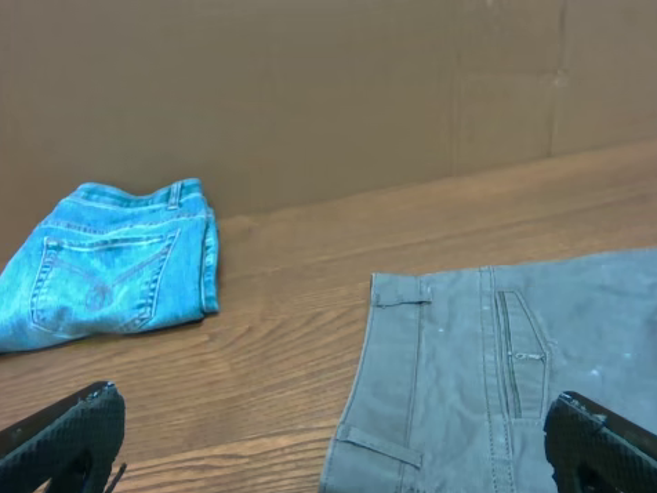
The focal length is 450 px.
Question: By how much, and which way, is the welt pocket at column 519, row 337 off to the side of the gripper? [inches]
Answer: 5.4 to the right

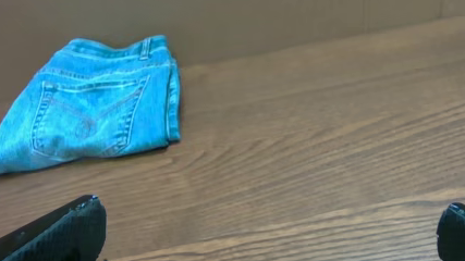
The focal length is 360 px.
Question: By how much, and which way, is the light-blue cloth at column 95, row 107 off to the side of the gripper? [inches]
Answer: 9.1 to the left

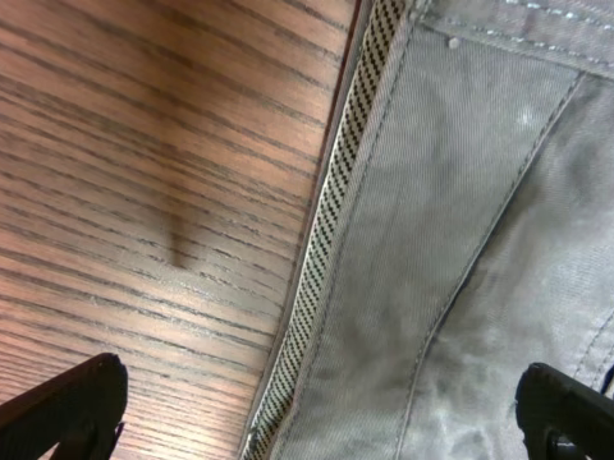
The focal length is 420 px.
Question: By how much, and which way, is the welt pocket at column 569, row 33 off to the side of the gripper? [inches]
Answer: 2.4 to the right

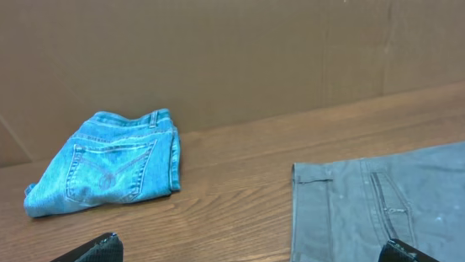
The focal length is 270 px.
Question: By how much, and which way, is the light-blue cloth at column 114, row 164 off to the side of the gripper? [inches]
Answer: 9.1 to the left

